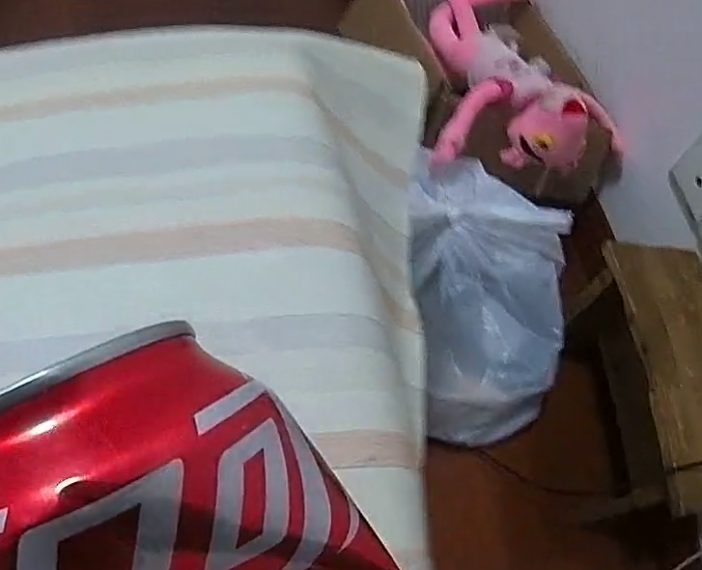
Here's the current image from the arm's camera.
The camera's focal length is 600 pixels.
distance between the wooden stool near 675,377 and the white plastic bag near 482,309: 0.220 m
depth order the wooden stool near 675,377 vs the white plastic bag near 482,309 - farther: the white plastic bag
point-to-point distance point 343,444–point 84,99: 0.187 m
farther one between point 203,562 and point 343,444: point 343,444
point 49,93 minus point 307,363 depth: 0.051 m
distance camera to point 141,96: 0.246 m
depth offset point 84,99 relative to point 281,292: 0.039 m
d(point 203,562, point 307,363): 0.118 m
